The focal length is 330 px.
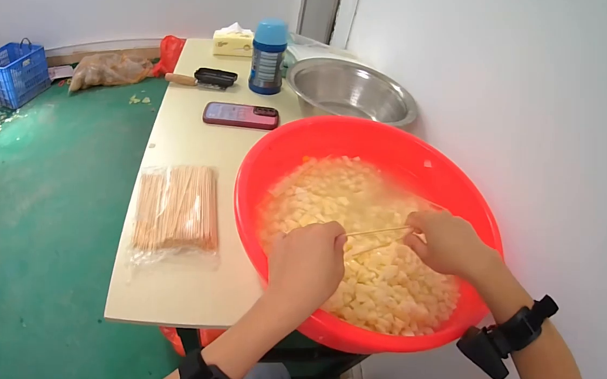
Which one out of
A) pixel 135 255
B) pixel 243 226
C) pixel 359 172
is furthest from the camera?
pixel 359 172

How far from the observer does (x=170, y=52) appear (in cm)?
217.4

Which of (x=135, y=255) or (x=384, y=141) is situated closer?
(x=135, y=255)

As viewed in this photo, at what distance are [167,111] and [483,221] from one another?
68.2 cm

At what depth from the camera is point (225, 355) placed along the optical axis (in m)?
0.247

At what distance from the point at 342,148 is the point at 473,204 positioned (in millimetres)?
253

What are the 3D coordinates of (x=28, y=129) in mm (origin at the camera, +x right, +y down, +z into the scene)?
(-1851, -450, 1653)

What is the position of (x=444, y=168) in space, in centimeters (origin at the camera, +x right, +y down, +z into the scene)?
(25.3, -3.9, 55.4)

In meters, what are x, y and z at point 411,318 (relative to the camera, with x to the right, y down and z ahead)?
(0.138, 0.157, 0.375)

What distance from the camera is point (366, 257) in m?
0.419

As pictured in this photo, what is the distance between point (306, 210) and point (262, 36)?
1.622ft

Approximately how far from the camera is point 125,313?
37.1 centimetres

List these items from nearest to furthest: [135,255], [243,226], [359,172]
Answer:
[243,226] → [135,255] → [359,172]

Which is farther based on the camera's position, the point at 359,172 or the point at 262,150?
the point at 359,172

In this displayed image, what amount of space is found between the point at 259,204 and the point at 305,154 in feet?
0.444

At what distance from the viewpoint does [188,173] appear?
1.803 feet

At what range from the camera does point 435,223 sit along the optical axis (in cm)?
33.9

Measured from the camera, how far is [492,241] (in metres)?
0.446

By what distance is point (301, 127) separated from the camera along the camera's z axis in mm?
519

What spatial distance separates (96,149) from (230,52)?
119.9 centimetres

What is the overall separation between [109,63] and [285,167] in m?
2.238

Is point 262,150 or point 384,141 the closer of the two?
point 262,150

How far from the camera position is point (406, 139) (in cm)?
57.7
